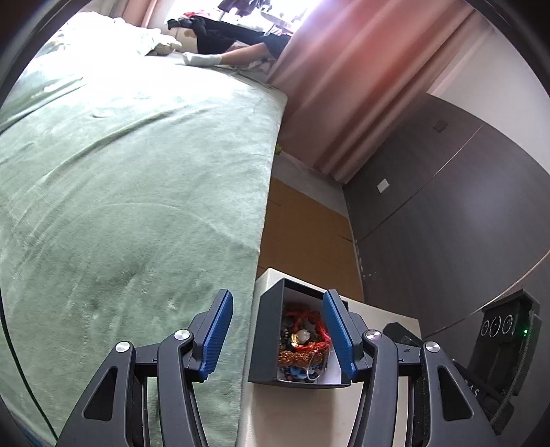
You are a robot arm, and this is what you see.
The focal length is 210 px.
Operator: Distance of pixel (231,379) relative to pixel (147,214), in inches?
Robot: Roughly 9.0 in.
Operator: Relative to pixel (238,411), how far back does pixel (190,261) sit, in inches?
Robot: Pixel (190,261) sits 3.1 in further back.
Operator: Which object has the greater depth, pixel (333,415) or pixel (170,194)?
Robot: Pixel (170,194) is farther.
Operator: Along the optical axis, what's the offset from pixel (124,333) to pixel (231,379), in inches?
Robot: Around 1.2 in deeper.
